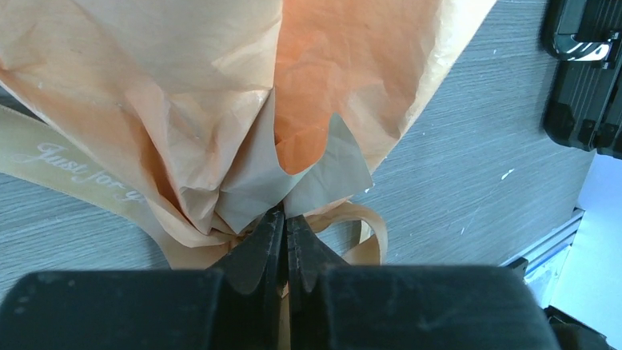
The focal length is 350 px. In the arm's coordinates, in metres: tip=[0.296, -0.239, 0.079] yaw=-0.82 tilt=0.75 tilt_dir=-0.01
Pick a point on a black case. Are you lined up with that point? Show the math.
Black case: at (584, 39)
Going straight down, the gripper lands at: (223, 172)
Offset right in the image ≈ 0.357 m
Offset up in the image ≈ 0.076 m
Image right, in the arm's axes = (cos(yaw), sin(yaw)) = (cos(-0.82), sin(-0.82)) = (0.682, -0.731)
Image up, in the arm's axes = (-sin(yaw), cos(yaw)) = (0.731, 0.682)
Move = offset right · image right + offset up · image up = 0.357 · (0.682, -0.731) + 0.076 · (0.731, 0.682) = (0.299, -0.209) m
Goal = tip + move = (0.296, -0.239) + (0.299, -0.209) = (0.595, -0.448) m
Distance to move = √(0.299² + (-0.209)²) = 0.365 m
Lined up (within 0.02 m)? 0.365 ≥ 0.02, so no
